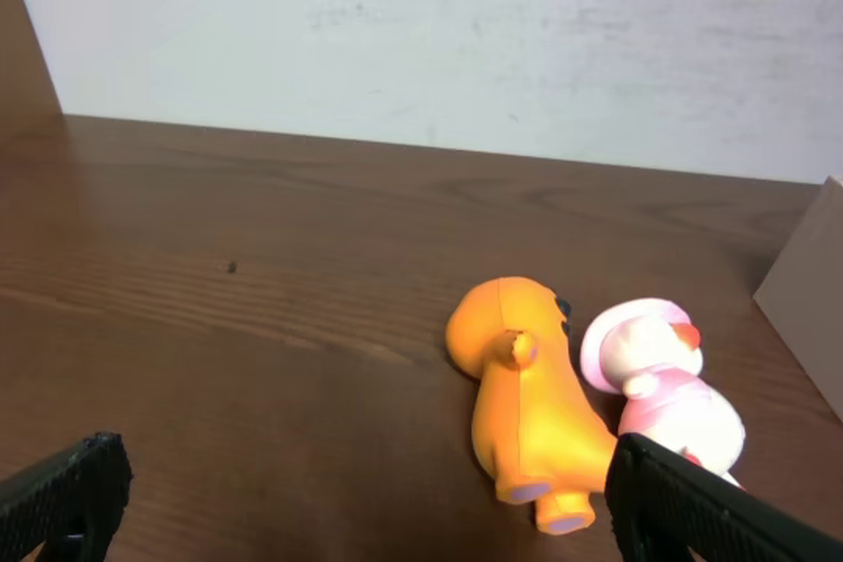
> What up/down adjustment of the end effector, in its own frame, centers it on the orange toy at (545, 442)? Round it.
down 9 cm
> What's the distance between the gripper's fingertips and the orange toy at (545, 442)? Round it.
16 cm
